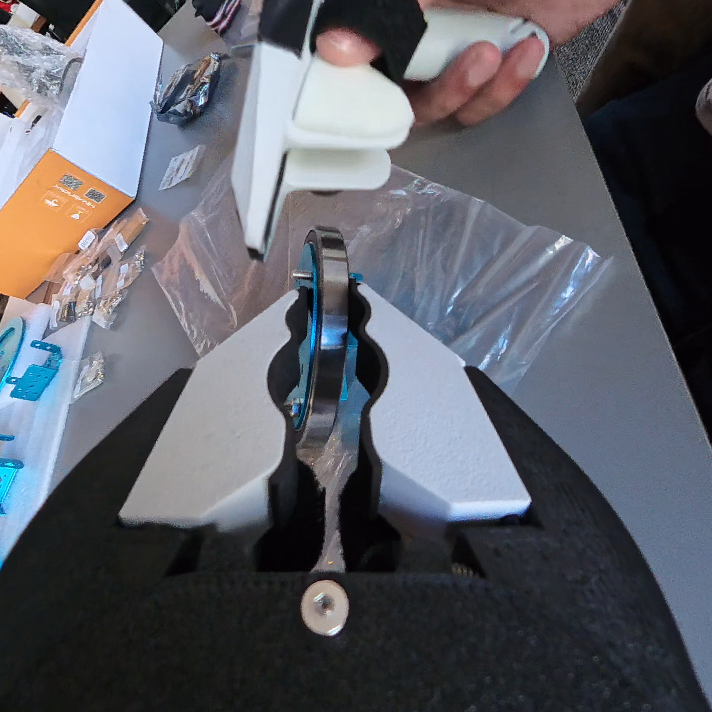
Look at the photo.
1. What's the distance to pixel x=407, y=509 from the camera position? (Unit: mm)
It's roughly 71 millimetres from the lens.
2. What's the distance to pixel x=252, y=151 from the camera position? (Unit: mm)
It's roughly 131 millimetres from the lens.
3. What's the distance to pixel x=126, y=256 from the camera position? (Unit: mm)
It's roughly 396 millimetres from the lens.
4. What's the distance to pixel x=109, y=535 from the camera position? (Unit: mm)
It's roughly 61 millimetres from the lens.
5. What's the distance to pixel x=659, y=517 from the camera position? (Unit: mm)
It's roughly 129 millimetres from the lens.
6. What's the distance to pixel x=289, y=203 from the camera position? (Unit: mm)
It's roughly 270 millimetres from the lens.
